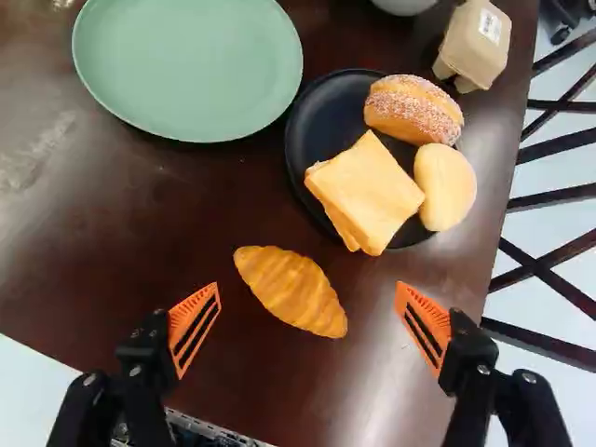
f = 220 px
Q1. Find the distance between the croissant at (292, 291) and the empty plate at (186, 66). I need it in centimetres. A rough figure will do.
A1. About 28 cm.

Q2. Quick one: the empty plate at (186, 66) nearer the lens than the croissant at (292, 291)? Return a boolean.
A2. false

Q3. Is the point at (480, 125) set back farther from the camera than the point at (223, 266)? Return a boolean.
A3. true

Q4. How far does the point at (54, 224) lie from the point of view of this shot? I need it in centimetres. A rough figure will do.
A4. About 21 cm.

Q5. Report the depth value at the point at (73, 155). I need it in centimetres. A rough figure will do.
A5. It's about 22 cm away.

Q6. Camera-to-point at (153, 244) range? I need it in centimetres. A rough figure will do.
A6. Roughly 23 cm from the viewpoint.

Q7. Who's farther from the camera here, the point at (393, 135) or the point at (264, 360)?
A7. The point at (393, 135) is deeper.

Q8. Kindly provide the distance between the point at (73, 155) and the point at (54, 224). I need it in centimetres. A rough figure will do.
A8. Roughly 7 cm in a straight line.

